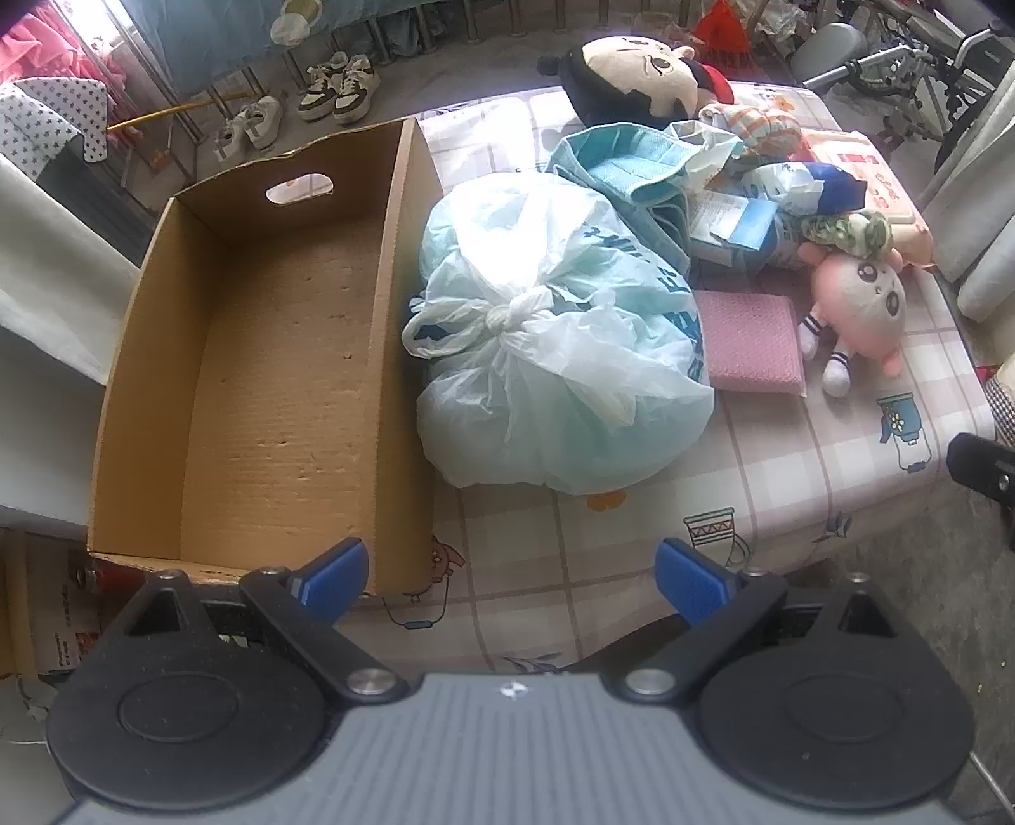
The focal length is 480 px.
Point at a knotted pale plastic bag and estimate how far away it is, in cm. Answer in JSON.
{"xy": [559, 343], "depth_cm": 22.7}
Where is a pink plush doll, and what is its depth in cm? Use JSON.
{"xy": [863, 304], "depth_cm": 29.5}
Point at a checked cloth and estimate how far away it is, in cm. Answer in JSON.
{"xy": [792, 457], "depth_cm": 33.8}
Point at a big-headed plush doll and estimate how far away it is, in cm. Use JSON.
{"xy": [634, 76], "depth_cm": 34.1}
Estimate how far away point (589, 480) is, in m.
0.280
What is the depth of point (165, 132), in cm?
108.9
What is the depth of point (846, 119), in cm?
97.7
